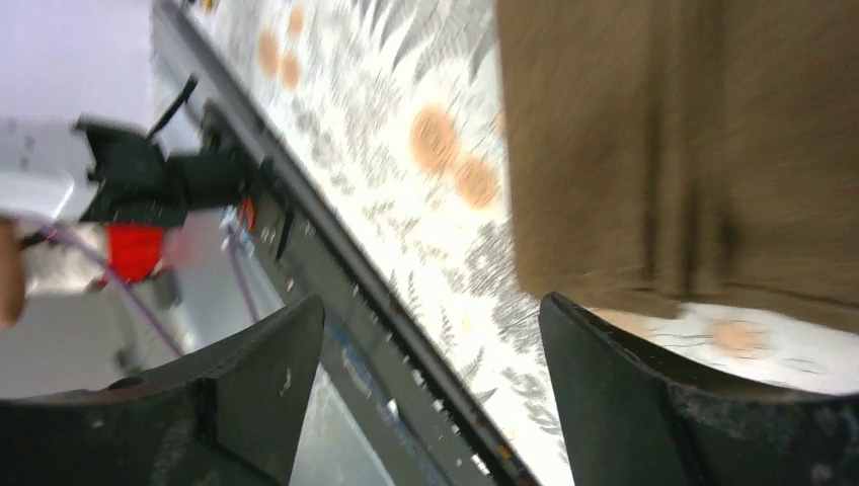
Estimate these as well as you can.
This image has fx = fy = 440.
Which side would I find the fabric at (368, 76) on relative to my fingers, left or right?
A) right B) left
B)

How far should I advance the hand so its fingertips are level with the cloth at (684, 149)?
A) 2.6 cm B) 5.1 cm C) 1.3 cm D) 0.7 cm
B)

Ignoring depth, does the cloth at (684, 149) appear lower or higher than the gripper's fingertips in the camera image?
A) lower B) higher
B)

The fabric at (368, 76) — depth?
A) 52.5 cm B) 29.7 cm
B)

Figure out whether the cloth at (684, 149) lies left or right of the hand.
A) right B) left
A)

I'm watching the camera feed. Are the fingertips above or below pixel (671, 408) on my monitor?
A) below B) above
B)

